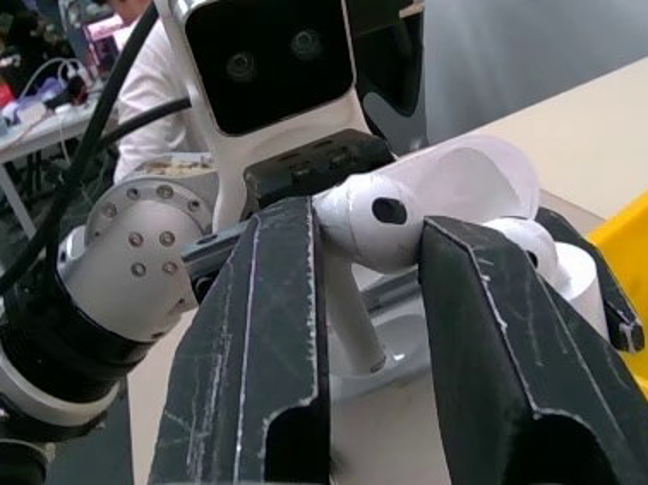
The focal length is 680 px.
[request] Say the depth of the earbuds located at x=372, y=215. Report lengths in centimetres.
[reply] approximately 10.1cm
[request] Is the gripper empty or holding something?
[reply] It is holding a white earbud between its fingers.
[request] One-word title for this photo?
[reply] Robotics
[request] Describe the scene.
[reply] A black two-fingered gripper holds a white earbud with a dark oval spot over a pale table. Another robot arm with a camera-like module faces it, and more white objects and something yellow are nearby. A person in a white top and a cluttered desk are in the background.
[request] What is the true 3D distance from point x=108, y=101 to point x=300, y=333, in centimetres?
[reply] approximately 17.4cm
[request] What is the true 3D distance from the earbuds located at x=372, y=215 to point x=62, y=321, in centimetres?
[reply] approximately 20.1cm
